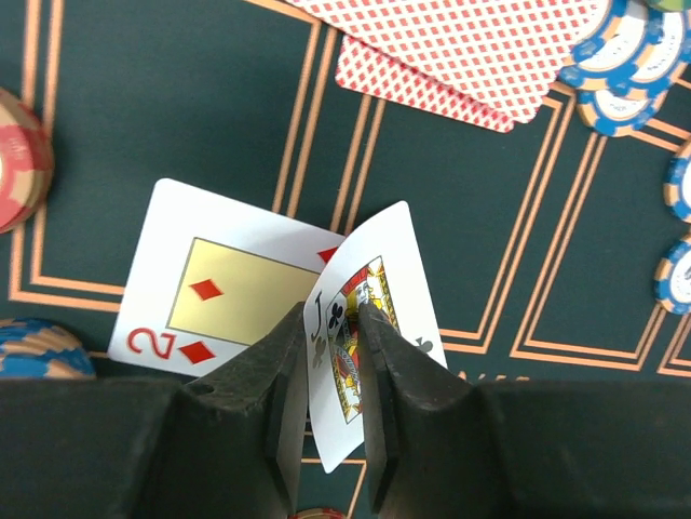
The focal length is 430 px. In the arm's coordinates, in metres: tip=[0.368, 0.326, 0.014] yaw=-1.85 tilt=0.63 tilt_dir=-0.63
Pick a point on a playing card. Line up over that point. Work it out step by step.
Playing card: pixel (221, 265)
Where the gripper would land: (334, 311)
Error right in the picture ≈ -0.037 m
Error up in the picture ≈ 0.019 m
Picture right, in the arm's axes = (cos(yaw), sin(yaw)) = (cos(-1.85), sin(-1.85)) = (-0.276, -0.961)
Picture up, in the arm's axes = (-sin(yaw), cos(yaw)) = (0.961, -0.276)
Move = error right · picture right + error up · picture up = -0.037 · (-0.276, -0.961) + 0.019 · (0.961, -0.276) = (0.028, 0.030) m
New position = tip + move = (0.368, 0.326) + (0.028, 0.030) = (0.396, 0.356) m
Distance to move = √(0.028² + 0.030²) = 0.041 m
Lined up already (within 0.02 m)? 0.041 ≥ 0.02, so no
